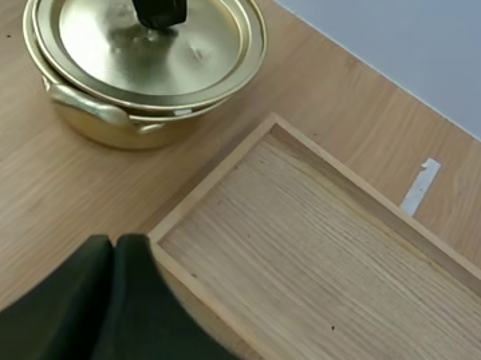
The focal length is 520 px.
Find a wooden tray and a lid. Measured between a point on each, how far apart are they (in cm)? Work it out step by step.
Wooden tray: at (299, 266), depth ≈ 35.9 cm
Lid: at (192, 64), depth ≈ 36.7 cm
Difference in the image plane ≈ 15.9 cm
Depth difference = 36.7 - 35.9 = 0.8 cm
Total distance = sqrt(difference in the image plane^2 + depth difference^2) = sqrt(15.9^2 + 0.8^2) = 15.9 cm
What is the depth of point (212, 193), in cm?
38.0
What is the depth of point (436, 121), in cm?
48.4
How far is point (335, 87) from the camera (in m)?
0.485
